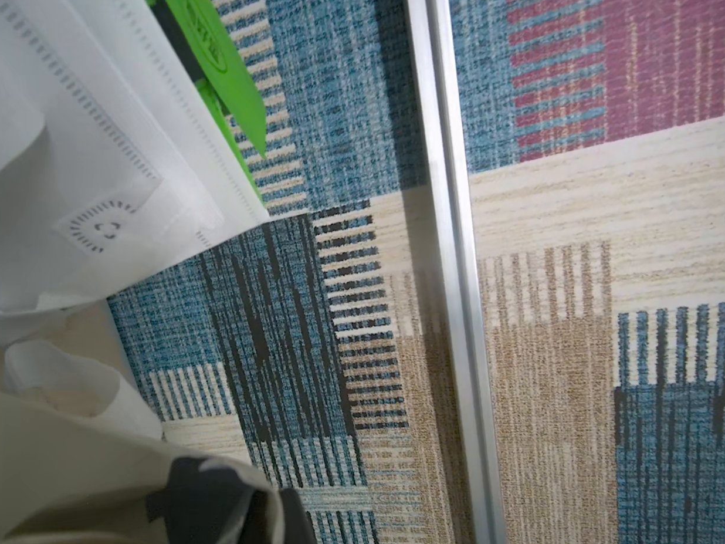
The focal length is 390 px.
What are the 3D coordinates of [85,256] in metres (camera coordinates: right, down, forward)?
(-0.103, -0.006, 0.130)

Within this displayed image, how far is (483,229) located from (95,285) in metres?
0.340

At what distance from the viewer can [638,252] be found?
398 mm

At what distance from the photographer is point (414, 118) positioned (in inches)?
15.01

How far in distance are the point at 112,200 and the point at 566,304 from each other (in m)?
0.400

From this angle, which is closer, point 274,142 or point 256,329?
point 274,142

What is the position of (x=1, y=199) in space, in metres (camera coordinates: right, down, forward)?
(-0.114, -0.022, 0.105)

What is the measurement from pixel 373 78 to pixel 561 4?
144 millimetres

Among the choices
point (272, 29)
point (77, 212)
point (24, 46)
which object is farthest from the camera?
point (272, 29)

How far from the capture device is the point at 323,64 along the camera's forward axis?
0.372 m

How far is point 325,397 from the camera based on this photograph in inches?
18.31

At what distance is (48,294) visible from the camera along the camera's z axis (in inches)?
5.38

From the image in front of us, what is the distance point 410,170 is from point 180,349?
1.066 ft

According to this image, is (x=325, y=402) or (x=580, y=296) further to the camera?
(x=325, y=402)

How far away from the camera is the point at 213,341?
0.450m

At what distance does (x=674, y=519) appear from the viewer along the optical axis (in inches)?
18.28

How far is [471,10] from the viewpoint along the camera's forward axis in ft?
1.167

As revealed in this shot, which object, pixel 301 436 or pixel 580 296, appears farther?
pixel 301 436

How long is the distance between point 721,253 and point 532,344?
0.494 ft

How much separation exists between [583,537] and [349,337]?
32.3 centimetres

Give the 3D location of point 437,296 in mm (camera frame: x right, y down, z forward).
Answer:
(70, 24, 424)

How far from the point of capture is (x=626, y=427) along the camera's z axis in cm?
44.2

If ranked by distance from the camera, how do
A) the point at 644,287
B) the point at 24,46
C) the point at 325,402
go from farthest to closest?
the point at 325,402 → the point at 644,287 → the point at 24,46
